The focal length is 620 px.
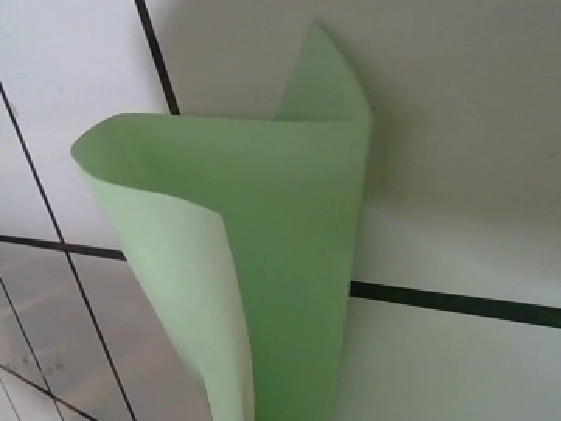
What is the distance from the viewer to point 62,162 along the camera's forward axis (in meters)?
0.208

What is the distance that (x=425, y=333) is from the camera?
0.414 feet

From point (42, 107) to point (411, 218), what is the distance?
0.139 m

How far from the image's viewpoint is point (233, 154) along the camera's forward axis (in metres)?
0.124

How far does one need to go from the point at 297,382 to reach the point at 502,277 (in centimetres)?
5.1

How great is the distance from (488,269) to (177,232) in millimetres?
55

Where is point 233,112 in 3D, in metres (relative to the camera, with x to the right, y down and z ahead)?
(-0.011, -0.022, 0.139)

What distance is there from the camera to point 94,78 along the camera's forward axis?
0.173 m

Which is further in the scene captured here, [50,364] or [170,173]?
[50,364]

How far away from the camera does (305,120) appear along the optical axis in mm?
123

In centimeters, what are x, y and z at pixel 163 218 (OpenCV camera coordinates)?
(-2.1, 0.1, 11.1)

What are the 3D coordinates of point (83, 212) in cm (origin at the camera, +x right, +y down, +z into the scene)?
(-7.0, 0.1, 21.2)

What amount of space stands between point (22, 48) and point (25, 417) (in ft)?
0.982

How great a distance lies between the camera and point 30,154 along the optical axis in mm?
224

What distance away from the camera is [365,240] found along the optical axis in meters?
0.127

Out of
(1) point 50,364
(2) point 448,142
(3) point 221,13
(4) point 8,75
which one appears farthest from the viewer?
(1) point 50,364

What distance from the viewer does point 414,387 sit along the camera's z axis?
135mm

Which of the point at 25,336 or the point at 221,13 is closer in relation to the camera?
the point at 221,13

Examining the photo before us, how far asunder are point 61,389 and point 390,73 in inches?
10.94

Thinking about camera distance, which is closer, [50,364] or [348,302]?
[348,302]

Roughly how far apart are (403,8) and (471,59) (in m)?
0.014

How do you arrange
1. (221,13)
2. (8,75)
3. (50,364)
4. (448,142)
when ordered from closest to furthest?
1. (448,142)
2. (221,13)
3. (8,75)
4. (50,364)

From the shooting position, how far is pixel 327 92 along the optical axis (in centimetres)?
11.8
